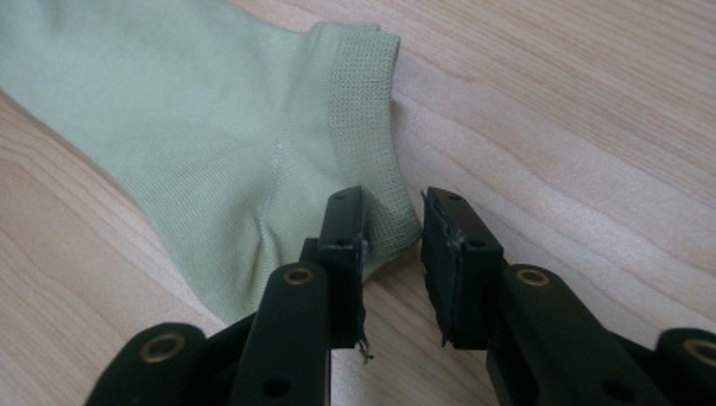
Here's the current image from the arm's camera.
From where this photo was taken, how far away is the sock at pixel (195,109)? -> ~12.1 cm.
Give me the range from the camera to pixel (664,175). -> ~11.6 cm.
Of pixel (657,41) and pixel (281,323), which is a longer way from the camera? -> Pixel (657,41).
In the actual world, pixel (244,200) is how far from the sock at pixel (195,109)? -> ~3.9 cm.
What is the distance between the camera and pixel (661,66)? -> ~12.3 cm.
